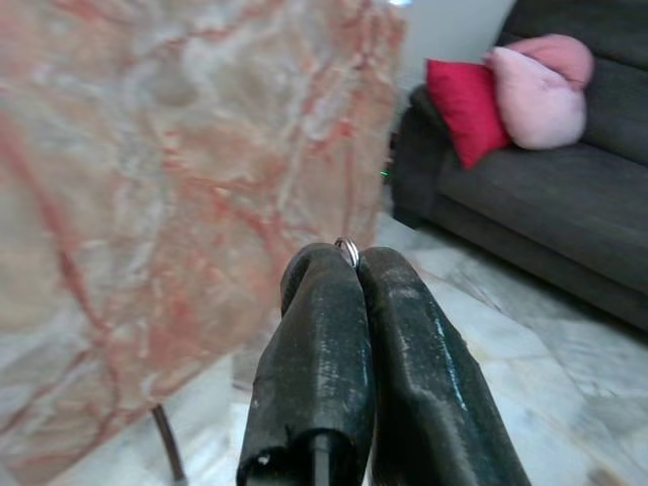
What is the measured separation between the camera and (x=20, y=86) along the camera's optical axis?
1.232ft

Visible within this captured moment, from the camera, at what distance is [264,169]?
0.677 metres

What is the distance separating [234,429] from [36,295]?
1.929 feet

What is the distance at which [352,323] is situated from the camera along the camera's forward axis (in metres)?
0.062

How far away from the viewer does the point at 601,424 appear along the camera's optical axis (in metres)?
1.034

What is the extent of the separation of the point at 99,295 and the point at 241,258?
245 mm

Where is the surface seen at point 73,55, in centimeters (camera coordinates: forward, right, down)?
(39.8, -24.6, -17.9)

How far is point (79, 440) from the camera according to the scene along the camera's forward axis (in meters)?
0.593

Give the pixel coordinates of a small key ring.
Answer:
(347, 248)

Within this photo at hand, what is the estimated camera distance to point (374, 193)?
1.014 m

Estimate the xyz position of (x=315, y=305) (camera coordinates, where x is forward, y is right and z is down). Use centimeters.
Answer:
(6.5, -0.1, 1.1)

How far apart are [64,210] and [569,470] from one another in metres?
1.114

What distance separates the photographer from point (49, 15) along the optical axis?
0.372 m

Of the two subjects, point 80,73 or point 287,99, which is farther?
point 287,99

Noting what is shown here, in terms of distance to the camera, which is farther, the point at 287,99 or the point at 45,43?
the point at 287,99

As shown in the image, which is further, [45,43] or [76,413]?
[76,413]

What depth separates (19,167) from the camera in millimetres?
400

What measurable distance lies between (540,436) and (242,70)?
104.3 centimetres
